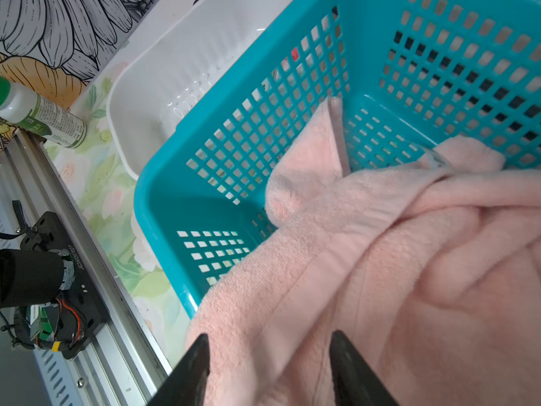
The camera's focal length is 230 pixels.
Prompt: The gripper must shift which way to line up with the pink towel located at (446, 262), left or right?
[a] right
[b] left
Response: a

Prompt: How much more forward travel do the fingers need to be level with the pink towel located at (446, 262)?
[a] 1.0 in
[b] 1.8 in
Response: b

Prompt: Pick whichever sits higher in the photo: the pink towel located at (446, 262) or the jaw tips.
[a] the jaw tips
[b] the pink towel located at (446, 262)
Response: b

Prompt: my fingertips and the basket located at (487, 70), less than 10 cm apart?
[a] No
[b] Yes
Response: a

